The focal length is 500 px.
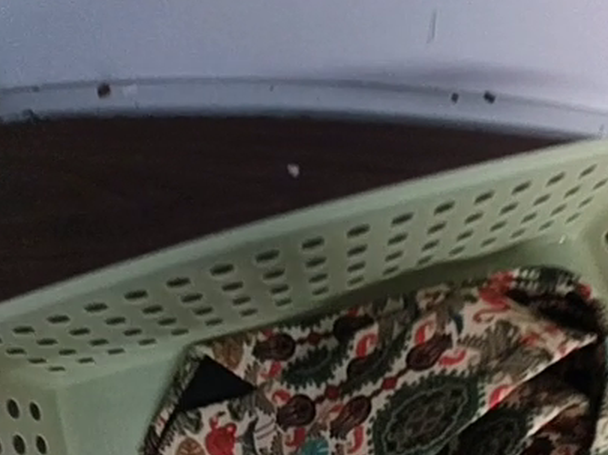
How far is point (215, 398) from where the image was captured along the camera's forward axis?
199 mm

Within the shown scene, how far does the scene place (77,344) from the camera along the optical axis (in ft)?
0.59

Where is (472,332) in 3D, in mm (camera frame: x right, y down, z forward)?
(57, 36, 164)

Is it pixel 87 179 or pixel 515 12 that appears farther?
pixel 87 179

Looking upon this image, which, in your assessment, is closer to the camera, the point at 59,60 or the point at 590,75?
the point at 590,75

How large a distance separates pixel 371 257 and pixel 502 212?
5.1cm

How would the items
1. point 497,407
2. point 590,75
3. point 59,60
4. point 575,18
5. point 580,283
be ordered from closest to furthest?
point 497,407 → point 580,283 → point 575,18 → point 590,75 → point 59,60

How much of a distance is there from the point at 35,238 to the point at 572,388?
0.26m

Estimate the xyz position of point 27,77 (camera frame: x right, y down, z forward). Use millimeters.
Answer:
(-189, -102, 301)

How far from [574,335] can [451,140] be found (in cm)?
13.1

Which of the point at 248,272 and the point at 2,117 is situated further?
the point at 2,117

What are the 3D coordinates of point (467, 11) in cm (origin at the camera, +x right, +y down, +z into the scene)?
(7.8, -10.9, 22.7)

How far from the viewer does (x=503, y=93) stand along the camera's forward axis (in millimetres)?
273

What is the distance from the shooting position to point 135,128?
0.890 feet

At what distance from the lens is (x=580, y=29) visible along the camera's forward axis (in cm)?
22.0

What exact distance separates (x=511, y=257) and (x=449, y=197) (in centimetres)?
8.0

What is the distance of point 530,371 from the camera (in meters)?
0.14

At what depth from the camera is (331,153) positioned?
255mm

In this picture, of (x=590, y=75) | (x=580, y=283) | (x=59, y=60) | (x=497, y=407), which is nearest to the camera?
(x=497, y=407)

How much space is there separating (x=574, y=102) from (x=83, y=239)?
0.29m

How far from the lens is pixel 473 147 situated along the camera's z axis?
0.25 meters

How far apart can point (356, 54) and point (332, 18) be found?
0.03m

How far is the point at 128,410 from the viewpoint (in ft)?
0.68
